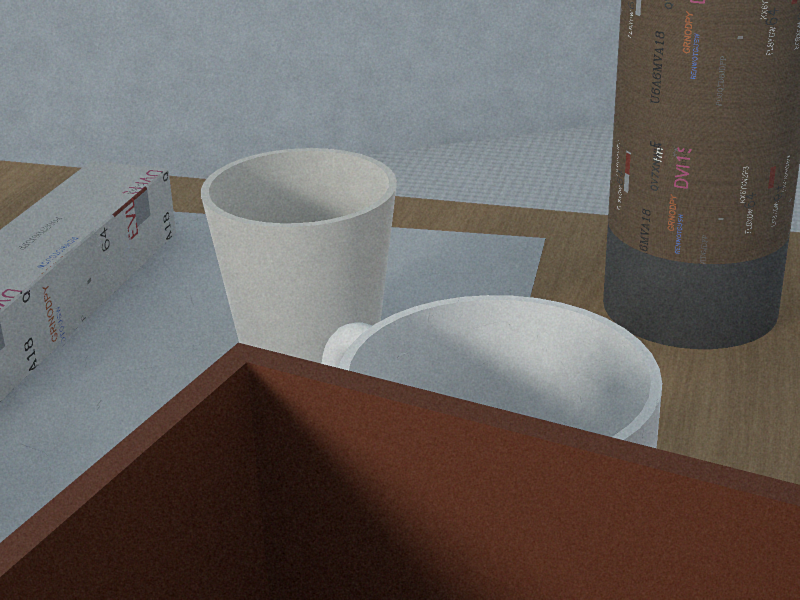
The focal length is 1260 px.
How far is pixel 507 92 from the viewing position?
309.9cm

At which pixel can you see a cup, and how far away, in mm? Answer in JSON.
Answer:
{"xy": [301, 262], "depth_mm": 455}

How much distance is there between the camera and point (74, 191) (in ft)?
1.954

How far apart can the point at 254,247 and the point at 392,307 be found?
121 mm

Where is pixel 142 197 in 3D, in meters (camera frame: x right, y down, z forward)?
(-0.122, -0.048, 0.596)

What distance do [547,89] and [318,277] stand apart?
2743 millimetres

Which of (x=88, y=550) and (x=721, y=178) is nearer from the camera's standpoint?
(x=88, y=550)

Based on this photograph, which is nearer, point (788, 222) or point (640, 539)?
point (640, 539)

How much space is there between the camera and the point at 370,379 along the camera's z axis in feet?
0.943

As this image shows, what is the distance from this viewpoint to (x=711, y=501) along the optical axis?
25.3 cm

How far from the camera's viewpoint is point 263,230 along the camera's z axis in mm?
448

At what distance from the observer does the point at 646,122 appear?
1.620 feet

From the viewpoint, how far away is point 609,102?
3.190 m

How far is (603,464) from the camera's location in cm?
26.1

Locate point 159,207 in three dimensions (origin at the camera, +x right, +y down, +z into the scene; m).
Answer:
(-0.117, -0.045, 0.614)

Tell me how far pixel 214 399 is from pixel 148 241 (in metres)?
0.335

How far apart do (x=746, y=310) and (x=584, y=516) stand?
276 millimetres

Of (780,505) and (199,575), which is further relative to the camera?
(199,575)
